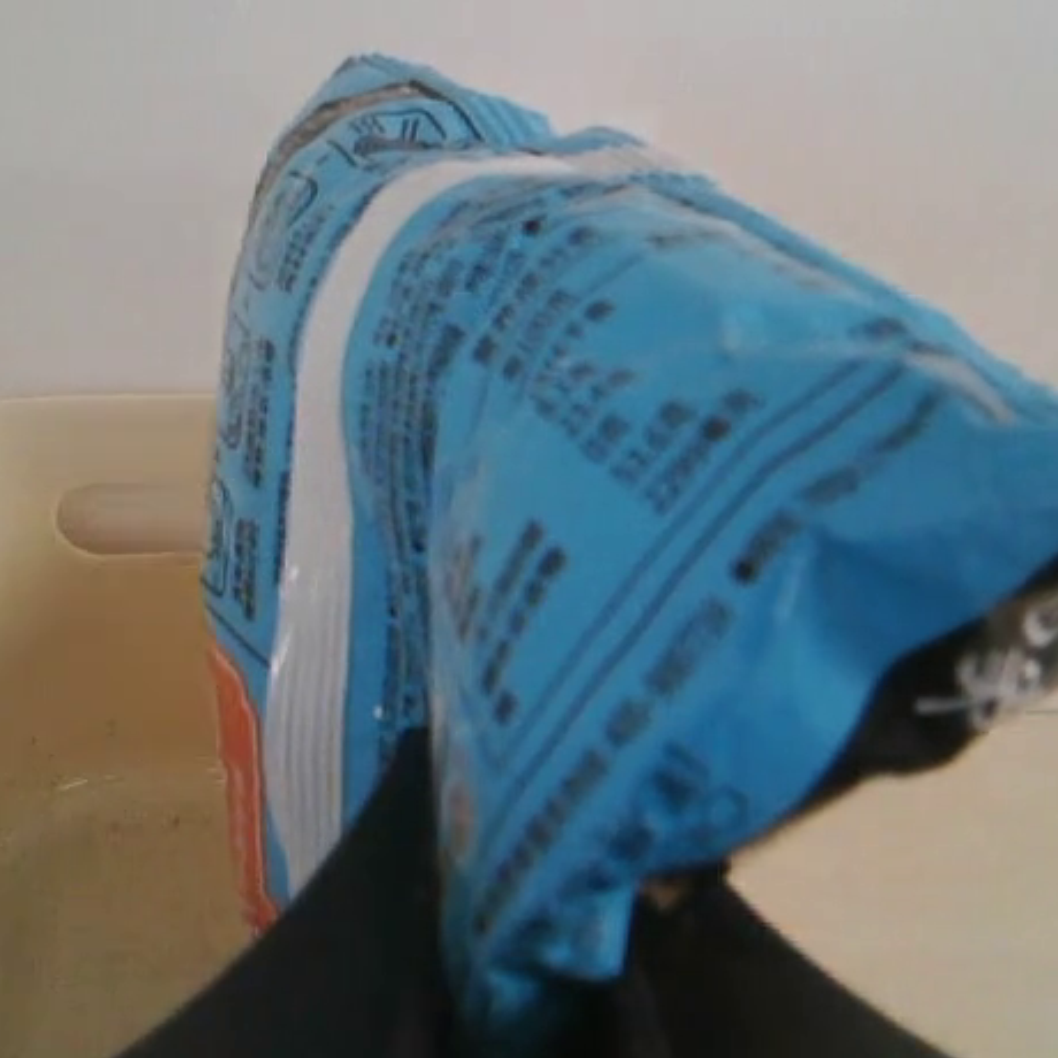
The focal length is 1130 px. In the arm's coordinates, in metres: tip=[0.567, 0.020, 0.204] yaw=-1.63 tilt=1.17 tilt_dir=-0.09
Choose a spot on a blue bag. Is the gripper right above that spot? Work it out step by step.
Blue bag: pixel (649, 530)
Going straight down, the gripper lands at: (502, 805)
Offset right in the picture ≈ 0.004 m
Offset up in the picture ≈ -0.015 m (measured parallel to the ground, though from here the point appears above the landing spot)
Picture right, in the arm's axes = (cos(yaw), sin(yaw)) = (cos(-1.63), sin(-1.63)) = (-0.059, -0.998)
Picture up, in the arm's axes = (-sin(yaw), cos(yaw)) = (0.998, -0.059)
Move = offset right * picture right + offset up * picture up = 0.004 * (-0.059, -0.998) + (-0.015) * (0.998, -0.059) = (-0.015, -0.003) m
Goal = tip + move = (0.567, 0.020) + (-0.015, -0.003) = (0.552, 0.017) m
Distance to move = sqrt((-0.015)^2 + (-0.003)^2) = 0.015 m
Lined up (within 0.02 m)? 0.015 < 0.02, so yes
